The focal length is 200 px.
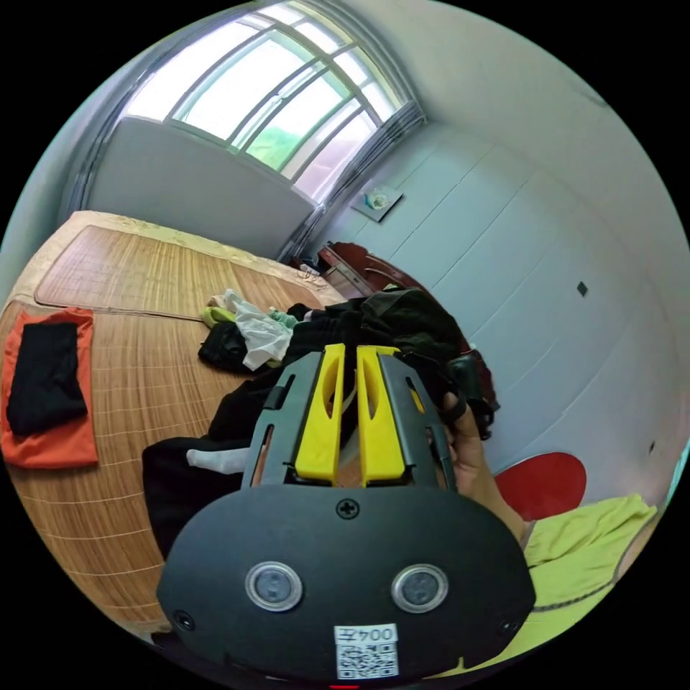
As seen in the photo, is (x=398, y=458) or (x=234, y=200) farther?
(x=234, y=200)

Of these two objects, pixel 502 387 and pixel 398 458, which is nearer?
pixel 398 458

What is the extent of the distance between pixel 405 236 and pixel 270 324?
5.891ft

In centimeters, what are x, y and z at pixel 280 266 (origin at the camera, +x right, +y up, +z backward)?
(-58.5, 74.0, -162.7)

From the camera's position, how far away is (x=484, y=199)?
1.344m

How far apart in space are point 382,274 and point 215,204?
1.827 meters

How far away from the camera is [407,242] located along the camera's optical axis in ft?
6.049

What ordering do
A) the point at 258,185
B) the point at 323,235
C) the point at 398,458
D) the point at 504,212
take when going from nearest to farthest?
the point at 398,458 → the point at 504,212 → the point at 258,185 → the point at 323,235

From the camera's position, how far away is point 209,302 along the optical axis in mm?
682

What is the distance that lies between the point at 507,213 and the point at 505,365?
1.393 m

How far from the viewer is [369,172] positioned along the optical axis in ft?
6.584

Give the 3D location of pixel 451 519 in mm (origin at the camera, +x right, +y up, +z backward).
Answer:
(30, -48, -41)

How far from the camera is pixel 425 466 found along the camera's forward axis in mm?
61

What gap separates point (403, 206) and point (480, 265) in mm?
1077

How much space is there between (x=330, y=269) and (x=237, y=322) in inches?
66.66

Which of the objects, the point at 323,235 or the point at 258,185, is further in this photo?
the point at 323,235

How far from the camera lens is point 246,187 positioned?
4.788 feet

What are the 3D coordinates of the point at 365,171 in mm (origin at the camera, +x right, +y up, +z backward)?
(230, 2289, -1976)

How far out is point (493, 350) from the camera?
56.16 inches

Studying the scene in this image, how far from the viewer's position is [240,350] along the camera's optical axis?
59.7cm

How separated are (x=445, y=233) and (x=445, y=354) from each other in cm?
150.8

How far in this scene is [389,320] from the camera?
0.837 meters

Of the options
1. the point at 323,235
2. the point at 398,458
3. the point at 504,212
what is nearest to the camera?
the point at 398,458
